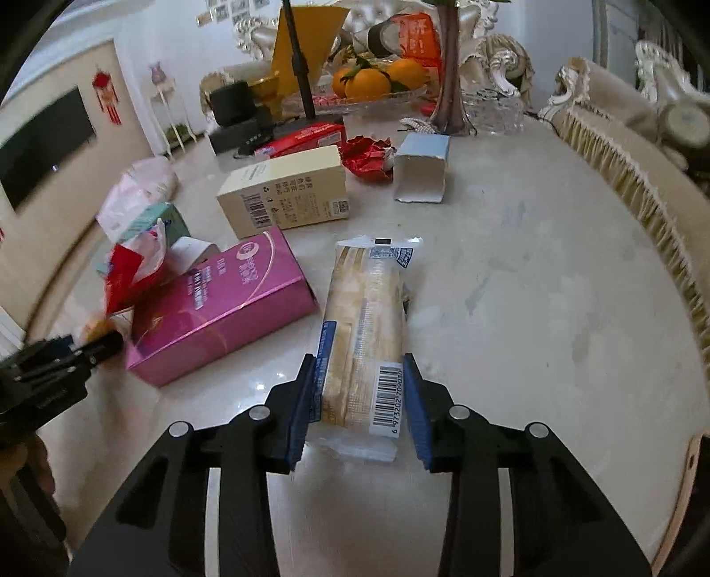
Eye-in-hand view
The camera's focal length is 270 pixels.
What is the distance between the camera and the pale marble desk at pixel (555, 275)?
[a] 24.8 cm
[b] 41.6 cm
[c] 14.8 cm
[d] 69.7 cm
c
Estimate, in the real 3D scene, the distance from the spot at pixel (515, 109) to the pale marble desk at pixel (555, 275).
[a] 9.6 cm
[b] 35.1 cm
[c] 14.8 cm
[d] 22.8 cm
b
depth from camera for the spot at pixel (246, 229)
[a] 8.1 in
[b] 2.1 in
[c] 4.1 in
a
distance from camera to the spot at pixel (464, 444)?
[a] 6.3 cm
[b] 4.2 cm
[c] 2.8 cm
a
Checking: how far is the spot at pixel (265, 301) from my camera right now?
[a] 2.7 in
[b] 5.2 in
b
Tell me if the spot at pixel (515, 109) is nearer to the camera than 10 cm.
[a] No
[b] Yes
a
